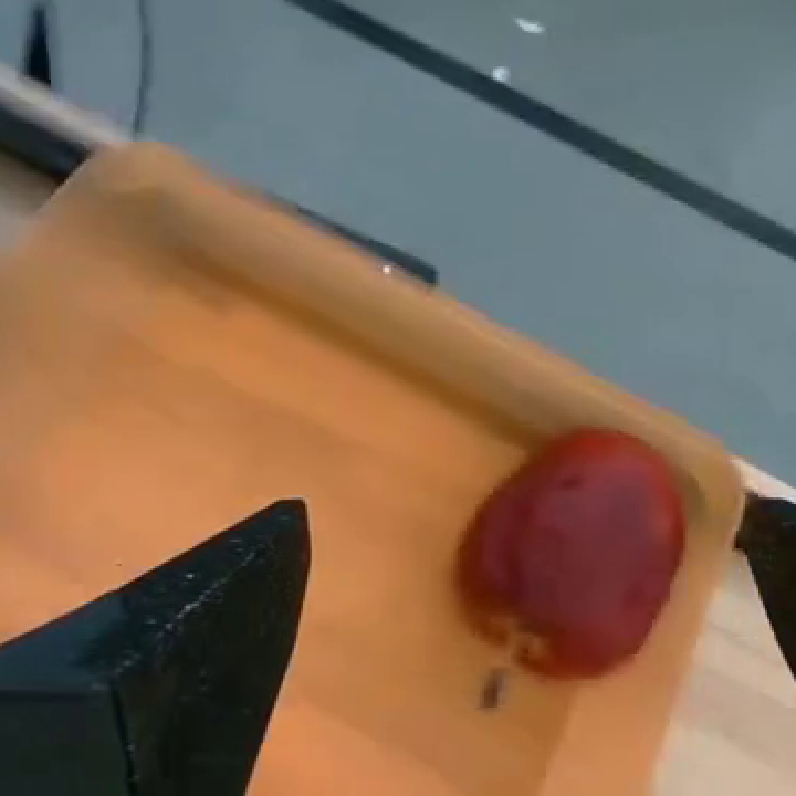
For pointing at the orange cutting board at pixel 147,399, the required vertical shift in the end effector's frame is down.
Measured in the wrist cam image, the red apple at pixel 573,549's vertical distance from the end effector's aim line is 7 centimeters down.
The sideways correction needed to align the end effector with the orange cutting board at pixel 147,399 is 14 centimeters left.
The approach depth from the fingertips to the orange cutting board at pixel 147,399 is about 17 centimeters.
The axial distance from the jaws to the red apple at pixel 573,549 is 11 centimeters.
